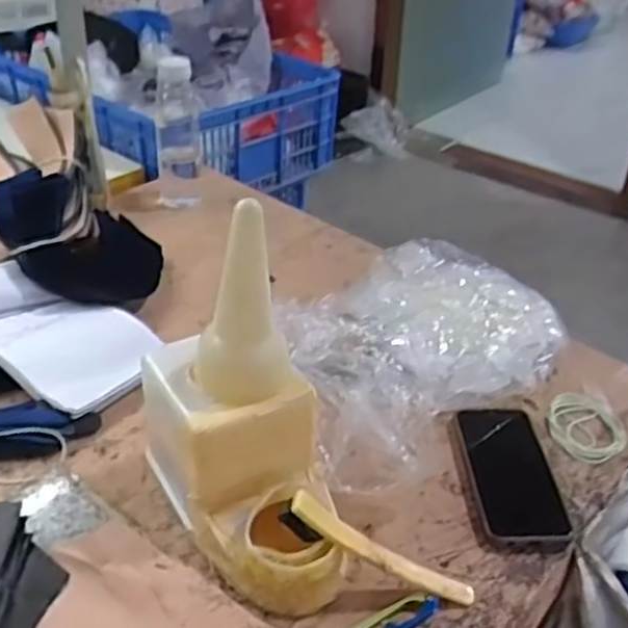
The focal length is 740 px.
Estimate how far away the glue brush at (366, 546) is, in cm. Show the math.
Edge pixels: (292, 501), (471, 604)
Physical size across the view ≈ 15.4 cm
Apparent size = √((471 - 292)² + (604 - 501)²) = 207 px
Depth = focal length · physical size / apparent size = 740 · 15.4 / 207 = 55.1 cm
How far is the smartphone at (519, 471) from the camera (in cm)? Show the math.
Edge pixels: (485, 409), (530, 545)
Physical size across the view ≈ 12.8 cm
Apparent size = √((530 - 485)² + (545 - 409)²) = 143 px
Depth = focal length · physical size / apparent size = 740 · 12.8 / 143 = 66.2 cm
